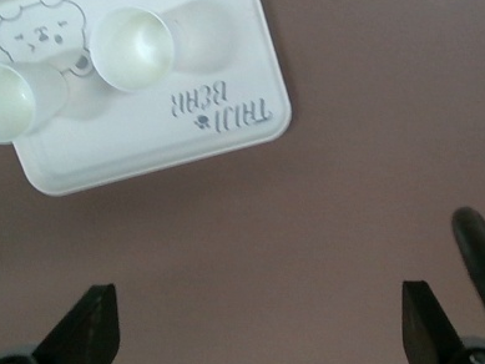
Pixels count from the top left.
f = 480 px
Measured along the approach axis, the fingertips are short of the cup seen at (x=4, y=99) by 28.1 centimeters.
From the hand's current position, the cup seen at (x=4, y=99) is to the left.
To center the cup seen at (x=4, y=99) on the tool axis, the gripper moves 24.7 centimeters to the left and 4.0 centimeters up.
